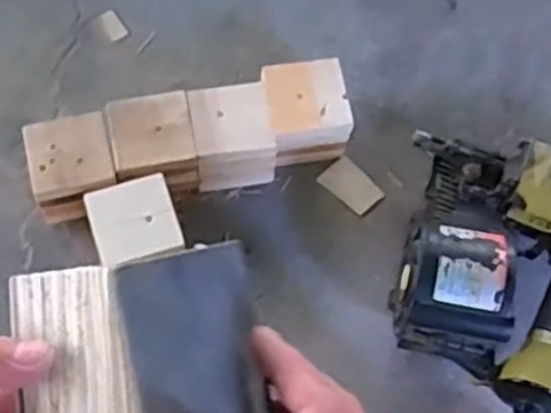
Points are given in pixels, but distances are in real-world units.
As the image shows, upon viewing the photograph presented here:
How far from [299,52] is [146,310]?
74.3 centimetres

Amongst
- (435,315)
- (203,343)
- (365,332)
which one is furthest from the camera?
(365,332)

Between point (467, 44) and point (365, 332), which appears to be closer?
point (365, 332)

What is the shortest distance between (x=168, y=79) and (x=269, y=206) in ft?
0.743

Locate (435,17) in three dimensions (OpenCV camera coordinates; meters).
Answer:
(0.214, -0.253, 1.083)

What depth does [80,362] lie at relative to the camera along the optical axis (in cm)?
36.5

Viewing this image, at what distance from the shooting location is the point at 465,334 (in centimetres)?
76.6

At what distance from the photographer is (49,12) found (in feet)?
3.424

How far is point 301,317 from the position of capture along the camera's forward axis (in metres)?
0.863

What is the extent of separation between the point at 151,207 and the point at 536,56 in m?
0.547

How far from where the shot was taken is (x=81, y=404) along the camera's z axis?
0.361 meters

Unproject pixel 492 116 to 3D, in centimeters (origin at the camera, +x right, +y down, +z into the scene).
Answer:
(26.7, -11.1, 99.5)

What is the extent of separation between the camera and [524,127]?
98.5cm

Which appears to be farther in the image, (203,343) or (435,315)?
(435,315)

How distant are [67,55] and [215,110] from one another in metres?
0.254

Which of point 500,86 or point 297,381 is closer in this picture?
point 297,381

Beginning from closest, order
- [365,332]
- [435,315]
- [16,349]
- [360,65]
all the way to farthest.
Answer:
[16,349], [435,315], [365,332], [360,65]

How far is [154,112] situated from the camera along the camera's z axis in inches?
35.07

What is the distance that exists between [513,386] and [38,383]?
0.533m

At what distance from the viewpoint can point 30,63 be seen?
100.4 centimetres

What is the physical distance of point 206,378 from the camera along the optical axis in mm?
320

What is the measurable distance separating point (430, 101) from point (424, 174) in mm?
115

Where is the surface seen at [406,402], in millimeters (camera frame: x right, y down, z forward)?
(136, 205, 810)
